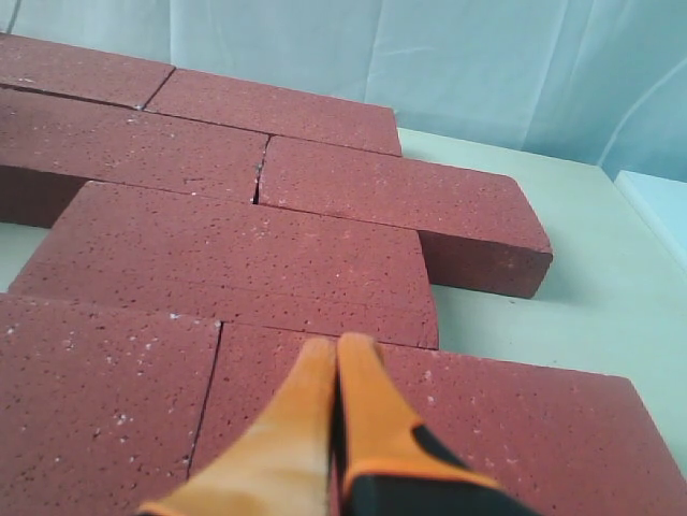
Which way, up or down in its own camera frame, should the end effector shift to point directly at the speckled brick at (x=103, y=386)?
down
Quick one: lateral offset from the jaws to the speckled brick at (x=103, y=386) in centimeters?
left: 10.6
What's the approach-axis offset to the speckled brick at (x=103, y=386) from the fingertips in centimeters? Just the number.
10.2
